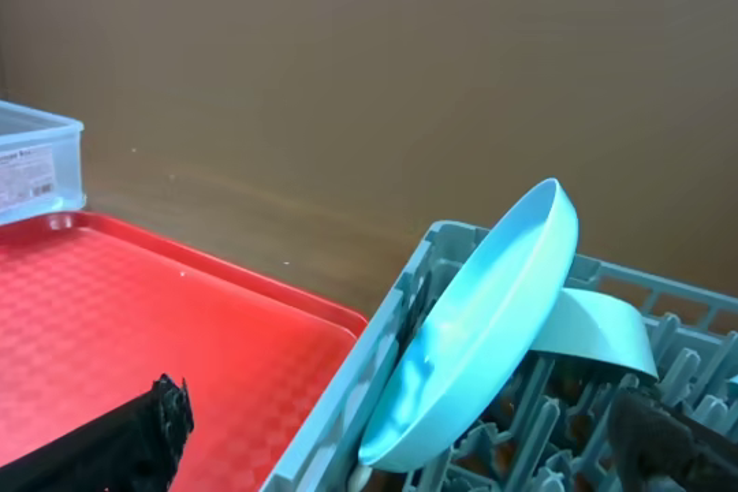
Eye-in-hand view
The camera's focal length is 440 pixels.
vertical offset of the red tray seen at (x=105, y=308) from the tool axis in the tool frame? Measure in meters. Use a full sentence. In the end effector's frame, the vertical correction needed to align with the red tray seen at (x=105, y=308) is 0.143 m down.
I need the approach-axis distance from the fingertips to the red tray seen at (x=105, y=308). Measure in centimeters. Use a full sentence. Along where the gripper points, the separation between its tips and the red tray seen at (x=105, y=308) is 25.9 cm.
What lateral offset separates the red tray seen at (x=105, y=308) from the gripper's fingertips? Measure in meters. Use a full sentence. Centering the tool tip on the red tray seen at (x=105, y=308) calls for a sideways translation of 0.261 m left.
